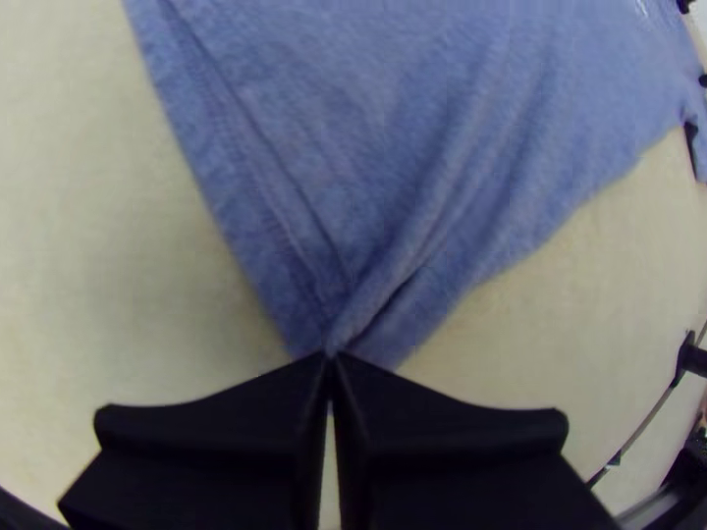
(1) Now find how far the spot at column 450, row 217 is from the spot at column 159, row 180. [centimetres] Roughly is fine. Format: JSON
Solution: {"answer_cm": 11}
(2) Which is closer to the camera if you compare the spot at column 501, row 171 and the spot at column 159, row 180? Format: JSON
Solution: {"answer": "spot at column 159, row 180"}
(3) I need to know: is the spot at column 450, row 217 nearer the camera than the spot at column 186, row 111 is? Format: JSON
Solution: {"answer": false}
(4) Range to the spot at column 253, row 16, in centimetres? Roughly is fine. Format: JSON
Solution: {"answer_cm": 10}
